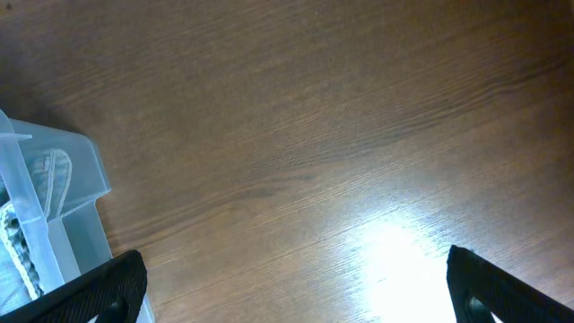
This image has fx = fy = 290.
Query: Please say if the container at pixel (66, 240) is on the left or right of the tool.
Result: left
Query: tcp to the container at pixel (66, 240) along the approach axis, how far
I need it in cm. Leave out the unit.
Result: 9.3
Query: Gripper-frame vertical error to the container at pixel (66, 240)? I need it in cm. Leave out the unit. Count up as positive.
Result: -6.9
